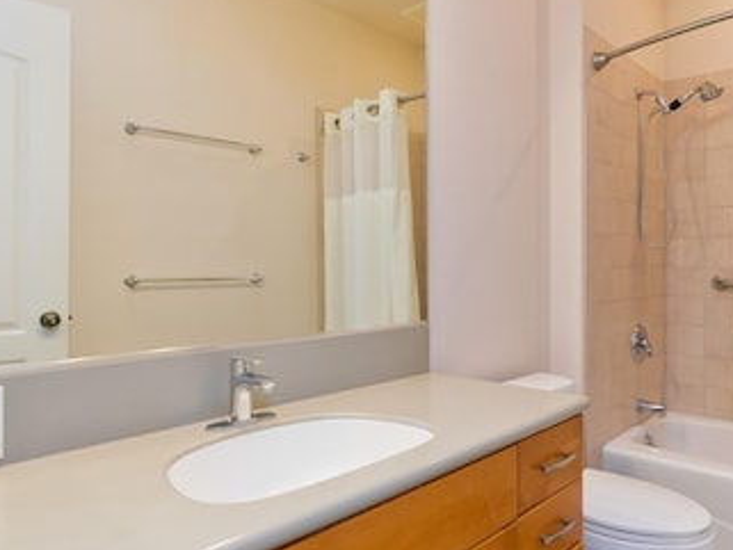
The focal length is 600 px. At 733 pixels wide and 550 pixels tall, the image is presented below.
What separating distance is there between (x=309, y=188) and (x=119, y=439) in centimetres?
68

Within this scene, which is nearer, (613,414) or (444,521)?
(444,521)

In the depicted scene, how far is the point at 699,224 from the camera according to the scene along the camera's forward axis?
8.23ft

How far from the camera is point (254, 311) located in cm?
141

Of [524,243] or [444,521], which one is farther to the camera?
[524,243]

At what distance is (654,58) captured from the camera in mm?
2531

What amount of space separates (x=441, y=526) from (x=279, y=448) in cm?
40

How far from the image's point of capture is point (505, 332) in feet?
6.44

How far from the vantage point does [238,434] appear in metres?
1.22

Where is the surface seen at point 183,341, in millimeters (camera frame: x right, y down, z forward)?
(-351, 134, 1303)

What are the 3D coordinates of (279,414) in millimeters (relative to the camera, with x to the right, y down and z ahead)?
(-171, 299, 1340)

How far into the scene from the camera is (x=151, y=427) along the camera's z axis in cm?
124

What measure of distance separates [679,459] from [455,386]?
1.12 meters

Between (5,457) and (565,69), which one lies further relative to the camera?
(565,69)

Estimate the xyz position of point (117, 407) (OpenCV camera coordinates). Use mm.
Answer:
(-435, 242, 1199)

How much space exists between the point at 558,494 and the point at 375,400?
47cm

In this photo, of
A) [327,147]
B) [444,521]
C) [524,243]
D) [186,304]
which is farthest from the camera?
[524,243]

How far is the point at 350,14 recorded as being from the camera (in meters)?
1.60

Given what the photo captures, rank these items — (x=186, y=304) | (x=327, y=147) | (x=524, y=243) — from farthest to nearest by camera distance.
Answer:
(x=524, y=243) > (x=327, y=147) > (x=186, y=304)

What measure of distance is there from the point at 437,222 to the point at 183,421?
0.87 meters

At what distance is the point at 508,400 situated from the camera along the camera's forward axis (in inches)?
53.4

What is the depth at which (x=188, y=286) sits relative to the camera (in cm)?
133

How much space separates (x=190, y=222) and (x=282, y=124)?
33cm
